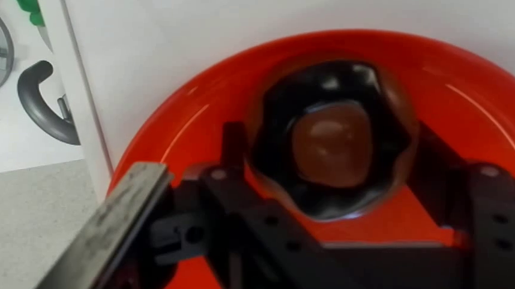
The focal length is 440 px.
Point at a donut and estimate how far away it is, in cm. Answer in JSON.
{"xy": [333, 141], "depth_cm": 14.3}
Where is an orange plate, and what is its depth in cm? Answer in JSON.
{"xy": [480, 102], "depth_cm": 15.8}
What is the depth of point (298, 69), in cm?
14.4
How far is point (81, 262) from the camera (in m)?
0.09
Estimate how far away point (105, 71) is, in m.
0.18
